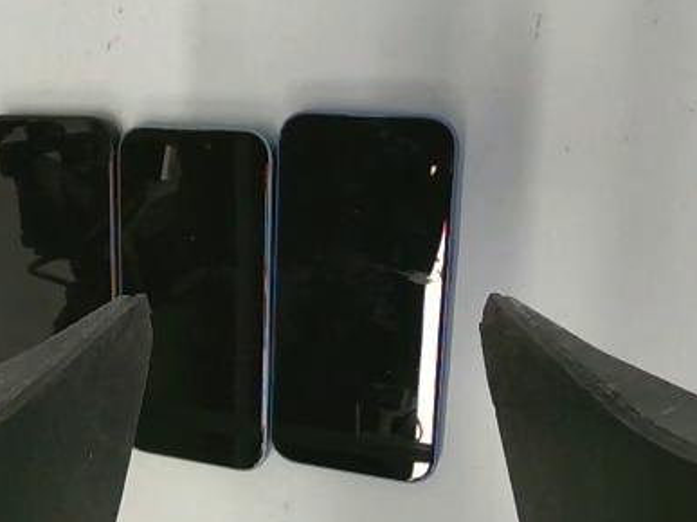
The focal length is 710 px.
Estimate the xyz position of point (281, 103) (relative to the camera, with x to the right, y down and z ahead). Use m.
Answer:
(-0.027, -0.064, 0.283)

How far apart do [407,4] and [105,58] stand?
0.134 metres

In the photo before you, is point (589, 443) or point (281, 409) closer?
point (589, 443)

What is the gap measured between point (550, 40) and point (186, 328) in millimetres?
184

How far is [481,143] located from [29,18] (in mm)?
209

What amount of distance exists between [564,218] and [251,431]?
0.504 ft

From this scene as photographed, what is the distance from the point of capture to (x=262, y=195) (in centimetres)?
28.1

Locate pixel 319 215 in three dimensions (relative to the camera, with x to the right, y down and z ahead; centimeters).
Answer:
(-1.2, -1.8, 27.8)

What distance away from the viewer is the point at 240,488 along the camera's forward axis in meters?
0.313

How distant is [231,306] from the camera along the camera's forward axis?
29.2cm

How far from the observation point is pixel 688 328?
0.845 ft

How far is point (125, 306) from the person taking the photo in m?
0.133

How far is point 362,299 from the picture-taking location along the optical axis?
10.98 inches

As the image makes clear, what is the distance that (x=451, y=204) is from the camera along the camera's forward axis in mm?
265

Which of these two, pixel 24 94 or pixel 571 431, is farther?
pixel 24 94

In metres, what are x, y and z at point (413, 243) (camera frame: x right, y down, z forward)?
(0.024, -0.007, 0.270)

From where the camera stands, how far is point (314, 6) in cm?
27.4

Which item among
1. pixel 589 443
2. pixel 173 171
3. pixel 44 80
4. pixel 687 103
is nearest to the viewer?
pixel 589 443

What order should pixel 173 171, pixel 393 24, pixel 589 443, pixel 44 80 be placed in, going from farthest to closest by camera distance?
1. pixel 44 80
2. pixel 173 171
3. pixel 393 24
4. pixel 589 443

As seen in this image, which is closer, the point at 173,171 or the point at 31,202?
the point at 173,171

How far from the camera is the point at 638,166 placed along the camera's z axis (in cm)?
25.4

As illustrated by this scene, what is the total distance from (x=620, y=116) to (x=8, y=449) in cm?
23.1

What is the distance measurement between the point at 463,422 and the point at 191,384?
0.377 ft
